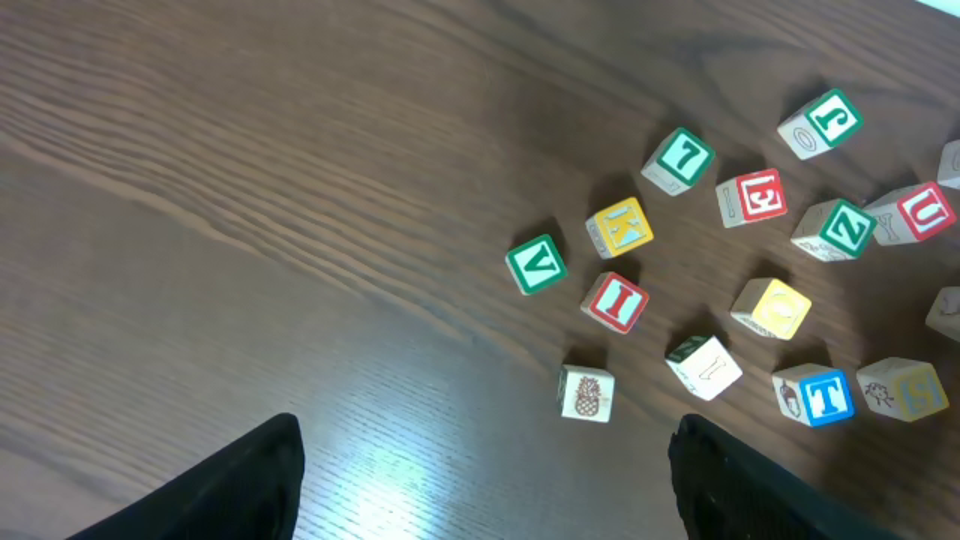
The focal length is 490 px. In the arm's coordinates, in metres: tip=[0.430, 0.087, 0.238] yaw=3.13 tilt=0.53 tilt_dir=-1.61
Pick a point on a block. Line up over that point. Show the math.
Block: pixel (902, 389)
Going straight down, the gripper lands at: (474, 344)
Offset right in the picture ≈ 0.273 m
Offset up in the picture ≈ -0.024 m
Picture right, in the arm's axes = (cos(yaw), sin(yaw)) = (cos(3.13), sin(3.13)) = (-1.000, 0.012)
Picture up, in the arm's axes = (-sin(yaw), cos(yaw)) = (-0.012, -1.000)
Move = offset right · picture right + offset up · picture up = 0.273 · (-1.000, 0.012) + (-0.024) · (-0.012, -1.000) = (-0.273, 0.027) m
Target = tip + move = (0.430, 0.087) + (-0.273, 0.027) = (0.157, 0.114) m
Distance to move = √((-0.273)² + 0.027²) = 0.274 m
Already lined up (within 0.02 m)? 0.274 ≥ 0.02, so no
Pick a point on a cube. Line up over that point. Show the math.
Cube: pixel (825, 122)
Going straight down, the gripper lands at: (474, 344)
Offset right in the picture ≈ 0.228 m
Offset up in the picture ≈ 0.150 m
Picture right, in the arm's axes = (cos(yaw), sin(yaw)) = (cos(3.13), sin(3.13)) = (-1.000, 0.012)
Picture up, in the arm's axes = (-sin(yaw), cos(yaw)) = (-0.012, -1.000)
Move = offset right · picture right + offset up · picture up = 0.228 · (-1.000, 0.012) + 0.150 · (-0.012, -1.000) = (-0.230, -0.147) m
Target = tip + move = (0.430, 0.087) + (-0.230, -0.147) = (0.200, -0.060) m
Distance to move = √((-0.230)² + (-0.147)²) = 0.273 m
Already lined up (within 0.02 m)? 0.273 ≥ 0.02, so no
